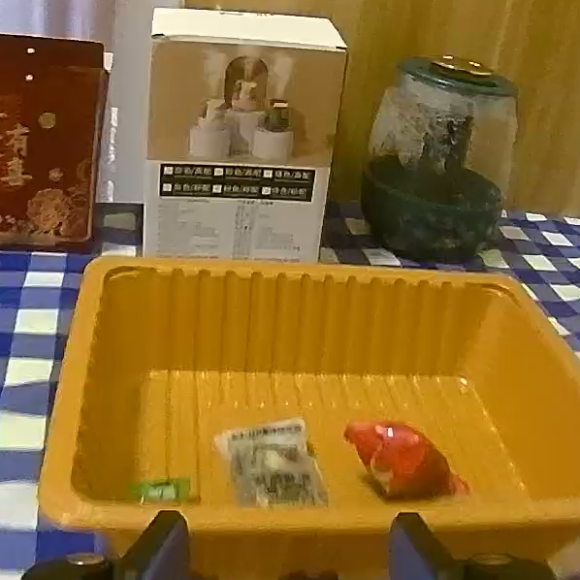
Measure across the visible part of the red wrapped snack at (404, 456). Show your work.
True span ≈ 3.5 cm
Edges: (369, 478), (431, 440)
Apparent span = sqrt((431 - 369)^2 + (478 - 440)^2) = 73 px
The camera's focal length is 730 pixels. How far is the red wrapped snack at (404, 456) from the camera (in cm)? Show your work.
Depth = focal length * true span / apparent span = 730 * 3.5 / 73 = 35.0 cm
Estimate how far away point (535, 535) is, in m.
0.318
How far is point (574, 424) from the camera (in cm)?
36.8
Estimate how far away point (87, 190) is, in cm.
52.2
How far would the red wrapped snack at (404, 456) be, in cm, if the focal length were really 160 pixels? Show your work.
Depth = focal length * true span / apparent span = 160 * 3.5 / 73 = 7.7 cm
